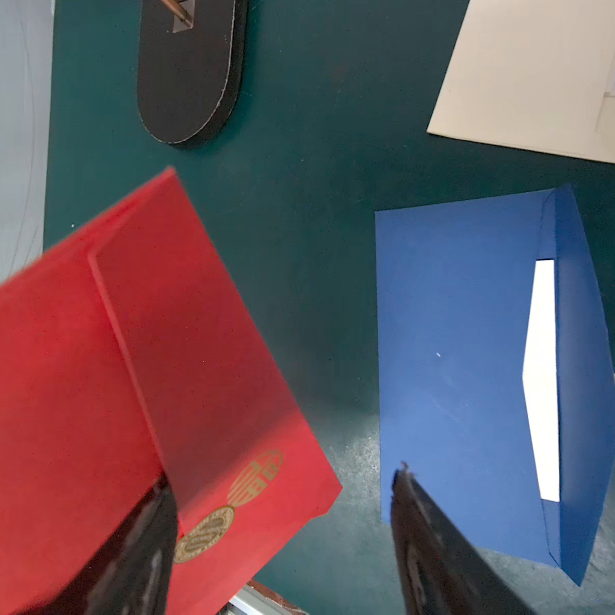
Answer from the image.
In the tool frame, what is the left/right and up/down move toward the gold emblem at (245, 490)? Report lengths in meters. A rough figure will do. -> Aligning the claw with the gold emblem at (245, 490) in the gripper frame takes 0.01 m to the left and 0.03 m down.
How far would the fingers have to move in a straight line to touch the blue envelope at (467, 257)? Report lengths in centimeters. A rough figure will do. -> I estimate 20 cm.
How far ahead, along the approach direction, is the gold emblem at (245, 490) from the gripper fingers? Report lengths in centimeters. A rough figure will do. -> Roughly 2 cm.
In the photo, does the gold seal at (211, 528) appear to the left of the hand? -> Yes
